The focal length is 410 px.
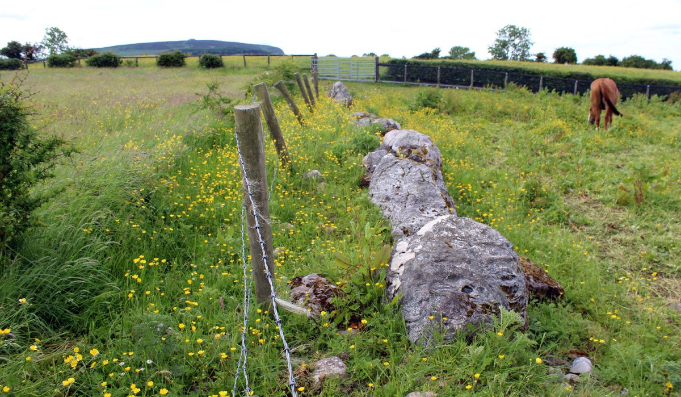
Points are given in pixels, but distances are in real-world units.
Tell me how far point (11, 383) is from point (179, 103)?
1109cm

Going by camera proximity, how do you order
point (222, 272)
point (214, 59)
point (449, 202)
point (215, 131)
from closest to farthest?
point (222, 272), point (449, 202), point (215, 131), point (214, 59)

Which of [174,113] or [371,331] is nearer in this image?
[371,331]

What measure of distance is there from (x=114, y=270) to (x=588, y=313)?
4.80 m

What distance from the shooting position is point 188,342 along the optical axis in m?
3.02

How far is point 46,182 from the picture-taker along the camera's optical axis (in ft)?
15.9

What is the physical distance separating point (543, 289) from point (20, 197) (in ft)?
16.4

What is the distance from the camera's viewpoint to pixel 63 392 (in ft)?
8.45

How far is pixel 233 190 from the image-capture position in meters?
5.96

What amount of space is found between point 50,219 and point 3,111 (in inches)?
45.9

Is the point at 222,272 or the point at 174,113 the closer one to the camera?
the point at 222,272

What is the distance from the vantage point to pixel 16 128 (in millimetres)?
3451

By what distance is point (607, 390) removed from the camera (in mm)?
2998

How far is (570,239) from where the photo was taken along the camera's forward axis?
18.7ft

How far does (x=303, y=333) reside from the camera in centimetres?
329

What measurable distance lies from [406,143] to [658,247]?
4.05 m

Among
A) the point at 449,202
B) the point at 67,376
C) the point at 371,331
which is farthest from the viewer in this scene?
the point at 449,202

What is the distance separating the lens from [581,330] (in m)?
3.77

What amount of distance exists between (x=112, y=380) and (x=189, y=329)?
2.16 feet

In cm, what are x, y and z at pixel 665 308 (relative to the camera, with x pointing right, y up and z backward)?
(346, -117, -432)

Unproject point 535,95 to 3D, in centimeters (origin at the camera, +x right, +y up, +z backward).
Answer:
(882, 467, -1834)

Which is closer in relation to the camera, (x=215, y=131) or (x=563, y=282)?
(x=563, y=282)

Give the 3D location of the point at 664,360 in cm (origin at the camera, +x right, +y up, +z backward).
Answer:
(264, -132, -330)
